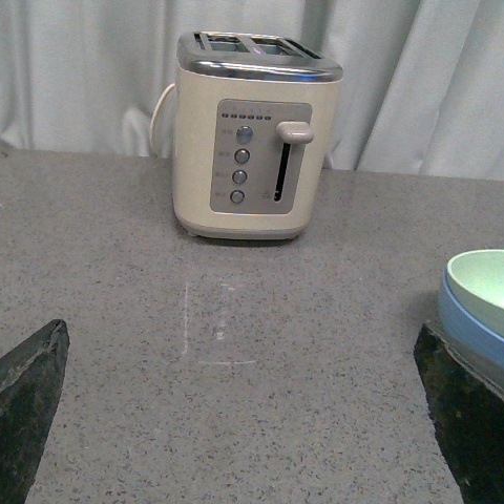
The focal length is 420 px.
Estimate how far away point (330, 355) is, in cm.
33.9
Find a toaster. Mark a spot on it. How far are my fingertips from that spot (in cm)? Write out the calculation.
Where the fingertips would meet: pixel (241, 334), depth ≈ 10.2 cm
Toaster: pixel (256, 95), depth ≈ 37.5 cm
Forward = object depth - fingertip depth = 37.5 - 10.2 = 27.3 cm
Right of the fingertips ≈ 4.1 cm
Down from the fingertips ≈ -16.5 cm
Distance = √(forward² + right² + down²) = √(27.3² + 4.1² + (-16.5)²) = 32.2 cm
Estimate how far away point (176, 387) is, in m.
0.303
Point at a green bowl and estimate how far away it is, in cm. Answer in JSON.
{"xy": [491, 282], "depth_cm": 37.6}
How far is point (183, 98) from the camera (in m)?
0.400
